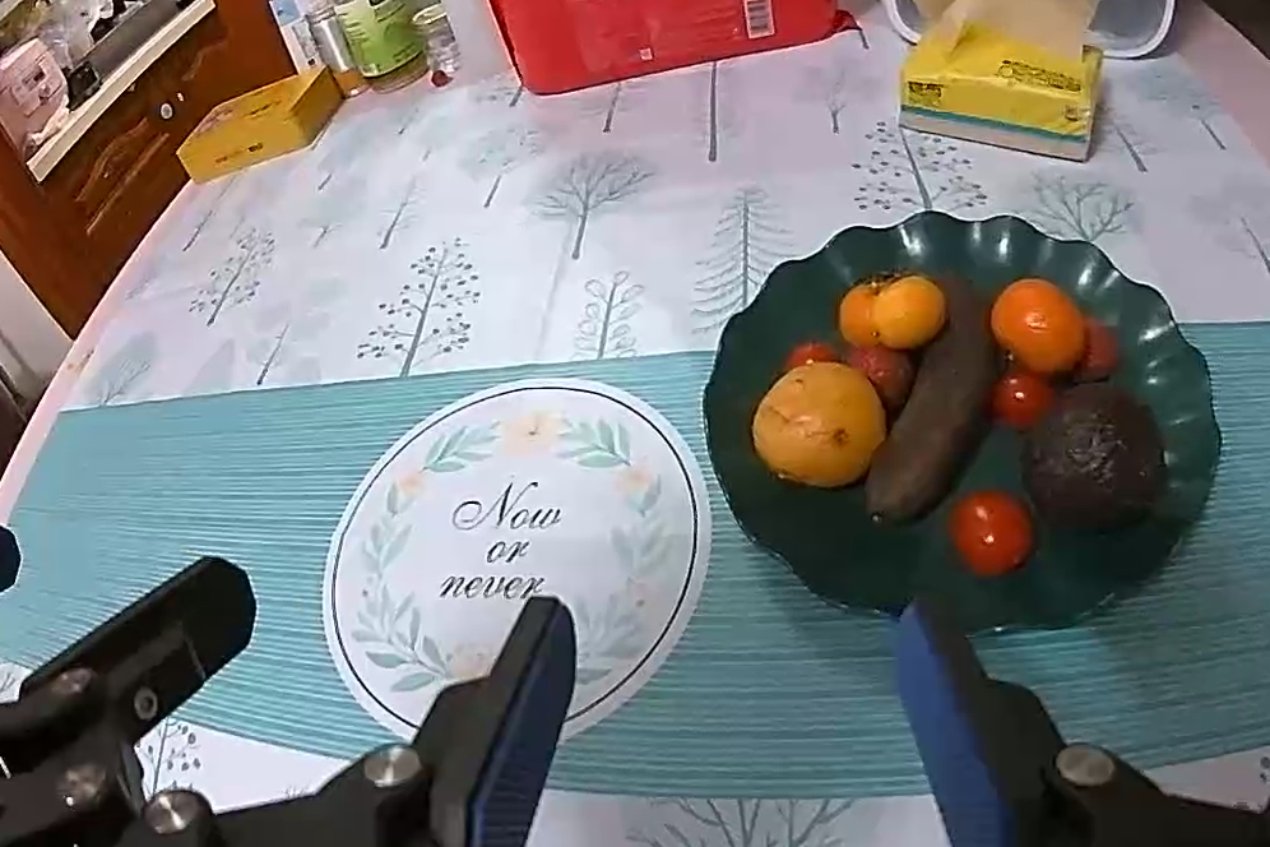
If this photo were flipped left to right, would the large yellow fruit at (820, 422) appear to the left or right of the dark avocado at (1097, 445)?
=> Right.
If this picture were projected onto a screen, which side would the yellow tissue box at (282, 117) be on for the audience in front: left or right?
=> Left.
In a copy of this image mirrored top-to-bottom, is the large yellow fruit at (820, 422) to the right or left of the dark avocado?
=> Left.
